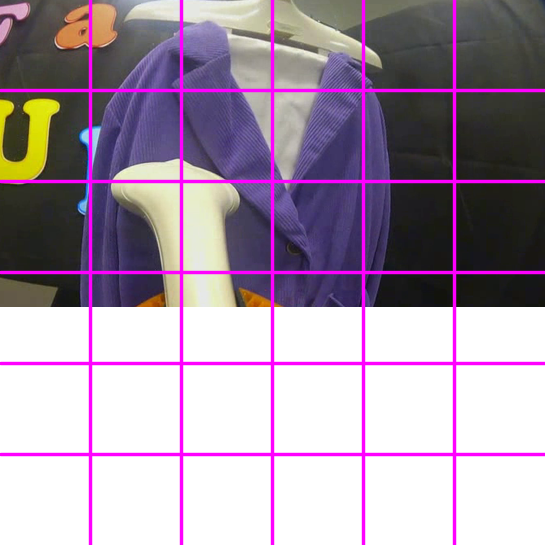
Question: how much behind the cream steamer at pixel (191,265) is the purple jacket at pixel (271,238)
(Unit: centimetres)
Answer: 15.8

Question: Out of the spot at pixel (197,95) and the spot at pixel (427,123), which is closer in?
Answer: spot at pixel (197,95)

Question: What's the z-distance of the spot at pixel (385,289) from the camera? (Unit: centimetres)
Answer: 70.3

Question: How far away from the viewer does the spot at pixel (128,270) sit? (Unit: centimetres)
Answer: 21.6

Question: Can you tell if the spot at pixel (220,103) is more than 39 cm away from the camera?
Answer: no

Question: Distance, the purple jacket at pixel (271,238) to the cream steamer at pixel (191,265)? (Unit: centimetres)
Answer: 16.8

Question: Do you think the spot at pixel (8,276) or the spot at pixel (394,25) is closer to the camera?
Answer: spot at pixel (8,276)

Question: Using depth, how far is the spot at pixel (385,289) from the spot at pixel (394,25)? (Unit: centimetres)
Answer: 102.6

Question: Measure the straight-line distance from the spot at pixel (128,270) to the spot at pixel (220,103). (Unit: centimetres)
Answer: 21.4

